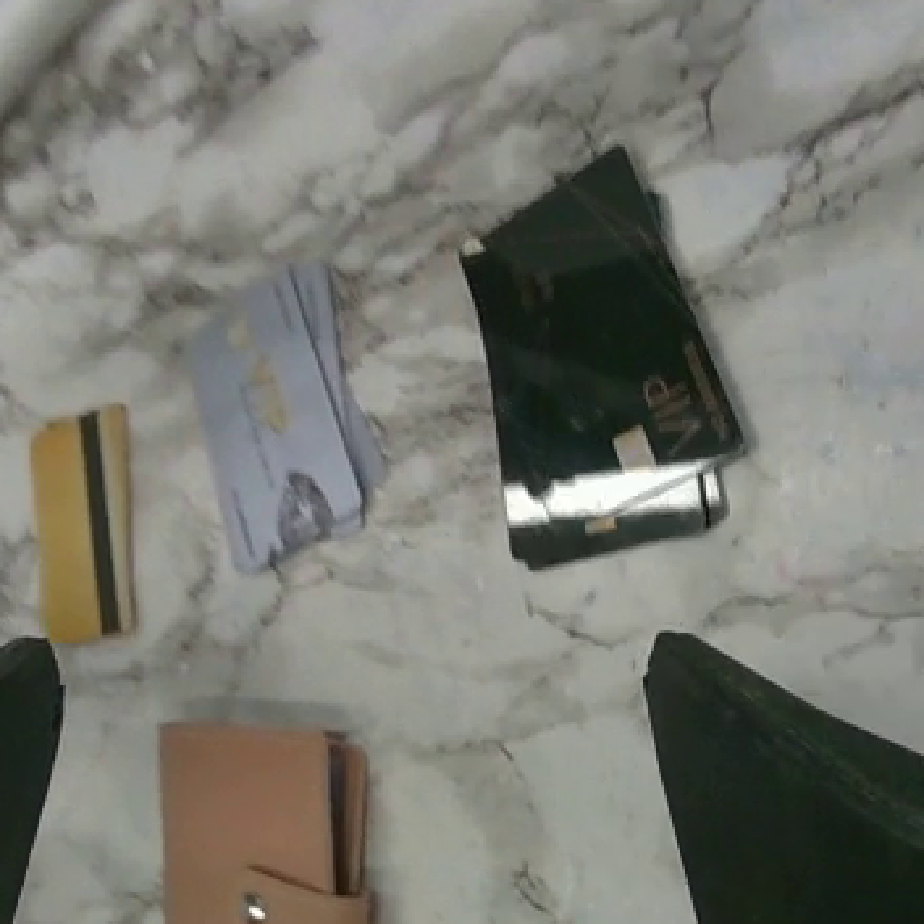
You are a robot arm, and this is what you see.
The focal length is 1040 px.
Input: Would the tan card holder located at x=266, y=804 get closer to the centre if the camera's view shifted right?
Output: no
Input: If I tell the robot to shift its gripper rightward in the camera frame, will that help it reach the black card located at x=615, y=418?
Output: yes
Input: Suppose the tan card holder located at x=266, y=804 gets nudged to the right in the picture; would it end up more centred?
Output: yes
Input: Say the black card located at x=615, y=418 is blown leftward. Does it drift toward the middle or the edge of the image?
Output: the middle
